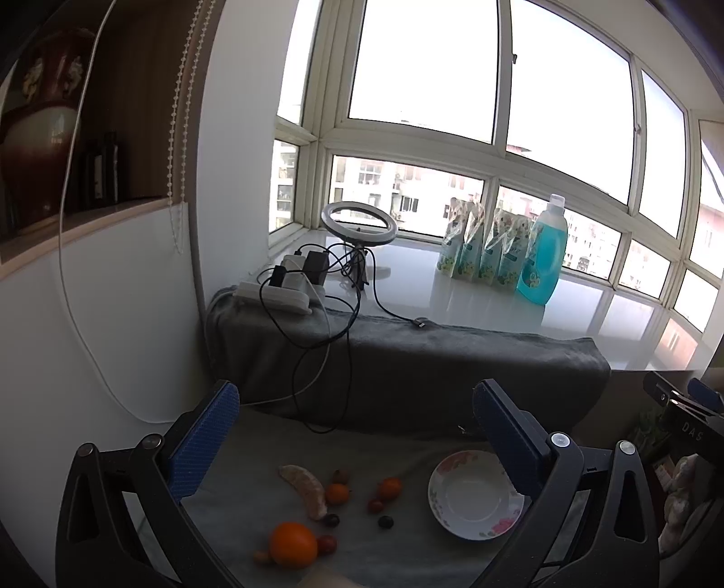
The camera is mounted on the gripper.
**Question:** Estimate the camera's range to the flowered plate. (Unit: mm)
Answer "N/A" if you can't see it.
**Answer:** 361 mm

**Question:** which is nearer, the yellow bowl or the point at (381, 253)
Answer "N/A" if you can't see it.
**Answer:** N/A

